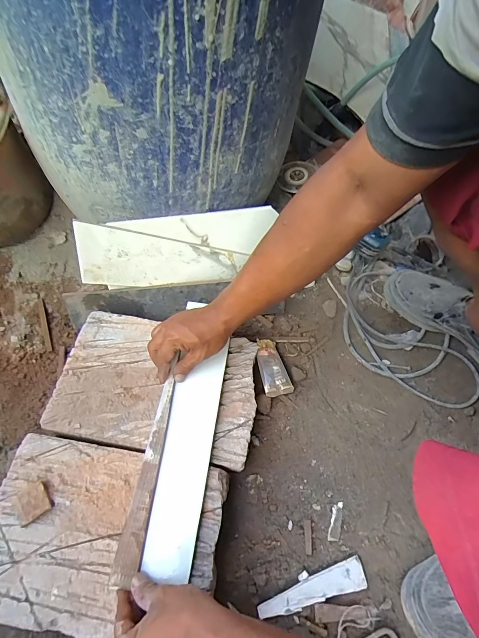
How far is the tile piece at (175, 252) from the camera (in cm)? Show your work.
Edges: (73, 232), (277, 216)
True span ~ 35.4 cm
Span in pixels = sqrt((277 - 73)**2 + (232 - 216)**2) = 205 px
Focal length ~ 340 px
Distance from the camera = focal length * true span / span in pixels = 340 * 35.4 / 205 = 58.7 cm
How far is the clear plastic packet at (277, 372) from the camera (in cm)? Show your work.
Edges: (265, 339), (279, 396)
True span ~ 10.3 cm
Span in pixels = sqrt((279 - 265)**2 + (396 - 339)**2) = 59 px
Distance from the camera = focal length * true span / span in pixels = 340 * 10.3 / 59 = 59.4 cm
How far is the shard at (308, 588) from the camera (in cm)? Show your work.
Edges: (257, 608), (364, 572)
True span ~ 14.7 cm
Span in pixels = sqrt((364 - 257)**2 + (608 - 572)**2) = 113 px
Distance from the camera = focal length * true span / span in pixels = 340 * 14.7 / 113 = 44.2 cm
